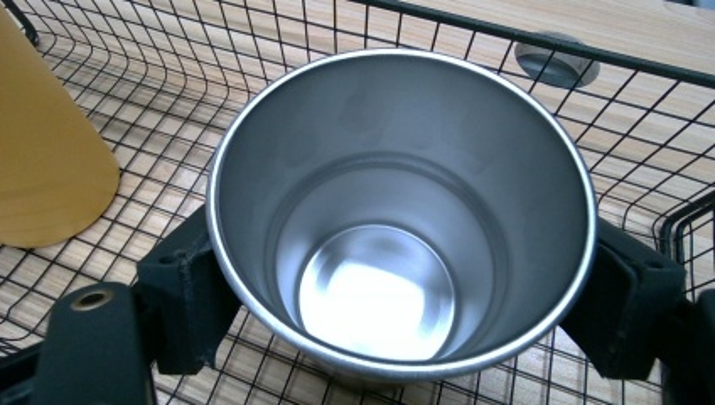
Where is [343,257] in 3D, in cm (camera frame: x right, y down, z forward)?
(-0.5, 1.9, 12.7)

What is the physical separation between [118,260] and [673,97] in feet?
0.99

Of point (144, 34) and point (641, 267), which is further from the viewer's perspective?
point (144, 34)

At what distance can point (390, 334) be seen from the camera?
0.374 feet

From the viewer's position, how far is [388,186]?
114 millimetres

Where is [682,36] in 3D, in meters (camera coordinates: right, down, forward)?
(0.206, -0.105, 0.231)

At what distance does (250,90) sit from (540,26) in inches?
7.40

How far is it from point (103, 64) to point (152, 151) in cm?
7.5

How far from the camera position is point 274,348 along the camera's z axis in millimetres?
142

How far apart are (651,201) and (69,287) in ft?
0.87

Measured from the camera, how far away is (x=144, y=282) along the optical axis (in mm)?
63

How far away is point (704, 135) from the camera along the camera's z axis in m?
0.20

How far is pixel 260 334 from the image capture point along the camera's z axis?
14.4cm

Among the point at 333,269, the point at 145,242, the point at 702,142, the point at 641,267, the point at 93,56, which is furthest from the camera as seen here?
the point at 93,56

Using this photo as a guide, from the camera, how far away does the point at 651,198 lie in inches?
6.90

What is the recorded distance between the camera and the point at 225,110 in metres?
0.20

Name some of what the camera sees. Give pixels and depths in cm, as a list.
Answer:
- steel cup (397, 210): 12.3 cm

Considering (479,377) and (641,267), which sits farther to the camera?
(479,377)
